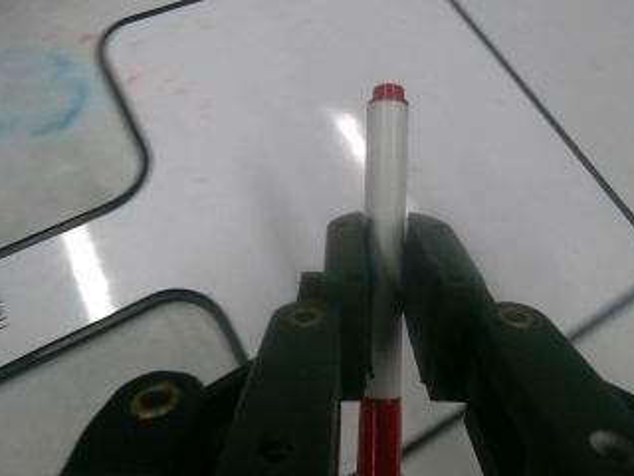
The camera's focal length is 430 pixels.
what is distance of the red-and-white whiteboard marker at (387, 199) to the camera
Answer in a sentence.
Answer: The depth of the red-and-white whiteboard marker at (387, 199) is 9.7 cm.
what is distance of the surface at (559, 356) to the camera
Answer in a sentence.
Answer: The depth of the surface at (559, 356) is 5.9 cm.
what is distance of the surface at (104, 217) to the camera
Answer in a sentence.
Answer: The depth of the surface at (104, 217) is 15.9 cm.
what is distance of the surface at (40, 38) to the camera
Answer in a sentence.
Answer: The depth of the surface at (40, 38) is 19.1 cm.
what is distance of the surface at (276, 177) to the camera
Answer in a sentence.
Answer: The depth of the surface at (276, 177) is 16.7 cm.
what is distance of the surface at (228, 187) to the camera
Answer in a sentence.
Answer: The depth of the surface at (228, 187) is 16.4 cm.
